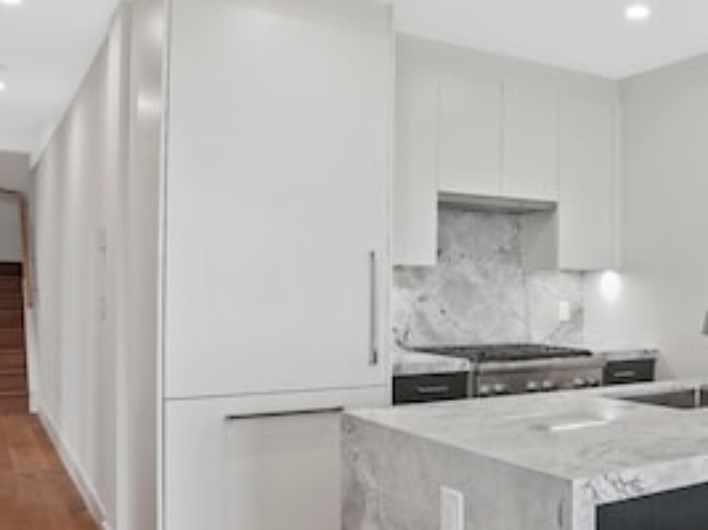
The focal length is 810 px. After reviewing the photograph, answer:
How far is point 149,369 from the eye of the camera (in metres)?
3.25

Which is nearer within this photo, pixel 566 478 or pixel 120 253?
pixel 566 478

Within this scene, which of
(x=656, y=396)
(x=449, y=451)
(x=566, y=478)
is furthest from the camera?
(x=656, y=396)

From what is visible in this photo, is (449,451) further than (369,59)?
No

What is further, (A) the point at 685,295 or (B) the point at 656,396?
(A) the point at 685,295

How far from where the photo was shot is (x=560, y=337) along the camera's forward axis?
473cm

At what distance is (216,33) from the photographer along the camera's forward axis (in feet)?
10.5

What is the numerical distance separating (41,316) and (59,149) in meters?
2.25

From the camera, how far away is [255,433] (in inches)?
128

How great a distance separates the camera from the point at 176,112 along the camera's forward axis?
10.3 feet

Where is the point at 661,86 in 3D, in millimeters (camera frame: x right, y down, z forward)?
(1685, -983, 4215)

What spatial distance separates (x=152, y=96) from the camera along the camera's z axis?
3304 mm

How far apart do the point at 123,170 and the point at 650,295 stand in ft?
8.94

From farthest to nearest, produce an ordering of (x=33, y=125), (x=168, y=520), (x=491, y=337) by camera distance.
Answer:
(x=33, y=125)
(x=491, y=337)
(x=168, y=520)

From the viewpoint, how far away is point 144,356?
11.0 feet

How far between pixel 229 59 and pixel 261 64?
12cm

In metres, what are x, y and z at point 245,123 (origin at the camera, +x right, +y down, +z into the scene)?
(-0.40, -0.55, 3.25)

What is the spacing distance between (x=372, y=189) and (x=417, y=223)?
57cm

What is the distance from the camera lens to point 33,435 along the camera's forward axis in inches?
273

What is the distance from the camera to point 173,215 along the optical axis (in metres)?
3.14

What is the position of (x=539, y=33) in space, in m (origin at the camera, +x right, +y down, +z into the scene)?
(0.90, -1.11, 3.80)

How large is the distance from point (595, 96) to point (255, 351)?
2.49 metres

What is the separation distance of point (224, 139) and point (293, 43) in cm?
49
